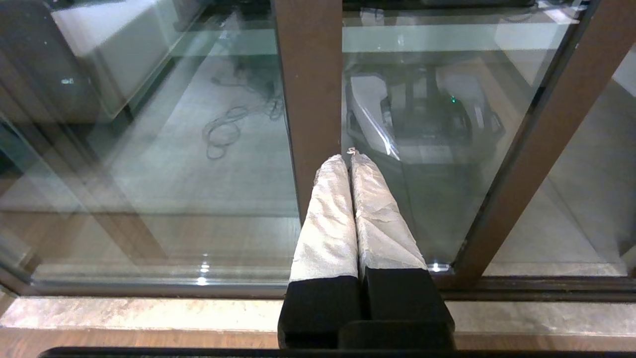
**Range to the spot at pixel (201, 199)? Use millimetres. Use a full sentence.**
The z-distance from the camera to the spot at pixel (201, 199) is 757 millimetres.

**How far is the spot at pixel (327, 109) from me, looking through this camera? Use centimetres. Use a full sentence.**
The spot at pixel (327, 109) lies at roughly 50.2 centimetres from the camera.

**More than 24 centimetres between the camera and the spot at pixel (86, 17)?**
yes

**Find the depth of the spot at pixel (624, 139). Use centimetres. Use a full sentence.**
Measured from the camera, the spot at pixel (624, 139) is 60.0 centimetres away.

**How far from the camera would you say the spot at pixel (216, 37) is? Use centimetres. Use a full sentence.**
From where the picture was taken, the spot at pixel (216, 37) is about 46.4 centimetres away.

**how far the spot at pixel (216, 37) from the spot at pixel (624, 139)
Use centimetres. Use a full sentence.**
As the crow flies, the spot at pixel (216, 37) to the spot at pixel (624, 139) is 74.7 centimetres.

